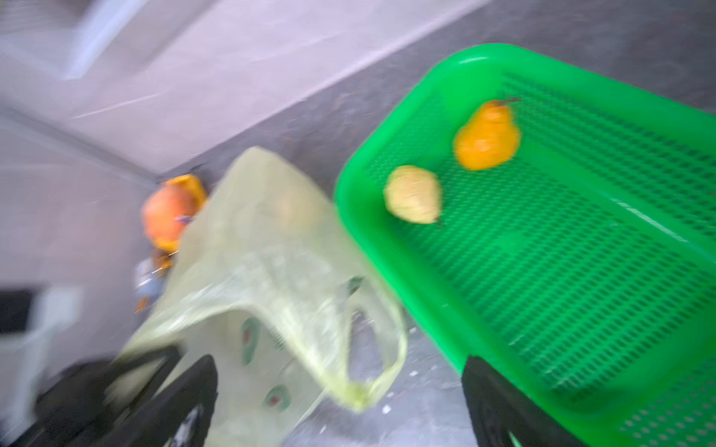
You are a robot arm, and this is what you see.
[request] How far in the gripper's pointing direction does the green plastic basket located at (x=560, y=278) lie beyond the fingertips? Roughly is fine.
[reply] 16 cm.
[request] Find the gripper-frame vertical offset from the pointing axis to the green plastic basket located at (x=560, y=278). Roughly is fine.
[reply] Down: 8 cm.
